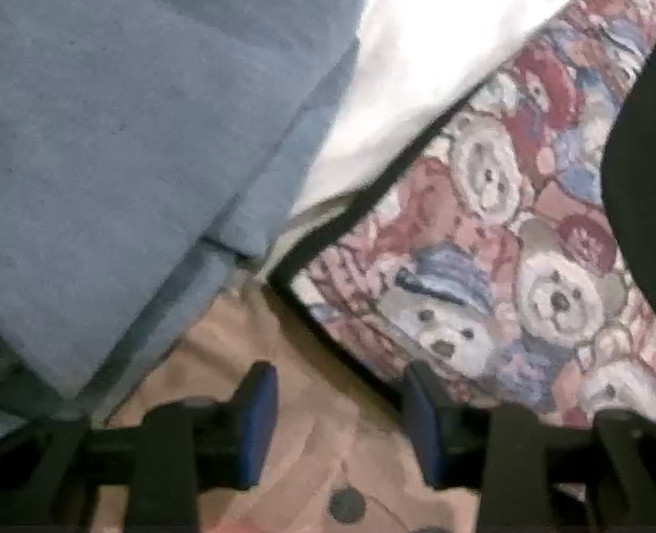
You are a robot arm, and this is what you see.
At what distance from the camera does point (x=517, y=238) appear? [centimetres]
19.9 centimetres.
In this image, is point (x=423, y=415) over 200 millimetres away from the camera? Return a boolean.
False
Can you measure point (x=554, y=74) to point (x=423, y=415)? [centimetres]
18.6 centimetres.
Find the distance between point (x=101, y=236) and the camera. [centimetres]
12.9 centimetres.
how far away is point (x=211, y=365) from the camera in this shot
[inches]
7.3 inches.
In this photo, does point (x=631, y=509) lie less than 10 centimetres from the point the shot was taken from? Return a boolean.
True
